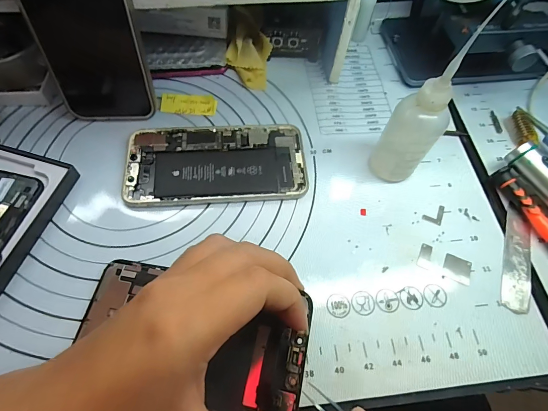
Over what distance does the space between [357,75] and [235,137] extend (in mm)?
152

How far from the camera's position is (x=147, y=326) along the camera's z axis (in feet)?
0.457

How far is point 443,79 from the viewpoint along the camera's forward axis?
0.206m

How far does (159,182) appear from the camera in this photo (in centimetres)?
26.4

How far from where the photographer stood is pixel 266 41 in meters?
0.320

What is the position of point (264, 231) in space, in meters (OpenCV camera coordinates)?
(-0.007, 0.020, 0.256)

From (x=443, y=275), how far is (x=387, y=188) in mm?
81

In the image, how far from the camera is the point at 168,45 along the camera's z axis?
1.038 feet

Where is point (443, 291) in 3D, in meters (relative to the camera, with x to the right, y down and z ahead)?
(0.124, 0.063, 0.239)

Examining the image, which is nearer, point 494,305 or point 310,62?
point 494,305

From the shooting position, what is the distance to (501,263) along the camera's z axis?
0.824 feet

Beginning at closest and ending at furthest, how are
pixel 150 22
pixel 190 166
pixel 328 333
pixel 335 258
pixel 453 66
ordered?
pixel 453 66
pixel 328 333
pixel 335 258
pixel 190 166
pixel 150 22

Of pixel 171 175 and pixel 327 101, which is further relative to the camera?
pixel 327 101

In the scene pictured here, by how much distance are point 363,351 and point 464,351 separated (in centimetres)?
6.8

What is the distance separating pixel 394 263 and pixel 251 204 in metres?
0.120

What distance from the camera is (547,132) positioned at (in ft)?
0.959

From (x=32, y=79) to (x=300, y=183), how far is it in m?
0.271

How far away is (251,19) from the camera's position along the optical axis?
0.328m

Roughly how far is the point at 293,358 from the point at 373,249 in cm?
10.8

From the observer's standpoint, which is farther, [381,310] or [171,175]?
[171,175]

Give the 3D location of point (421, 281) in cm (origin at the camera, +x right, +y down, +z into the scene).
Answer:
(10.9, 5.6, 24.2)

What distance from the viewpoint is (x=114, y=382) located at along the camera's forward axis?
0.135 metres

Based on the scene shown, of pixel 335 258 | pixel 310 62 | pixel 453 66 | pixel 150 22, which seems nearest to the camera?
pixel 453 66
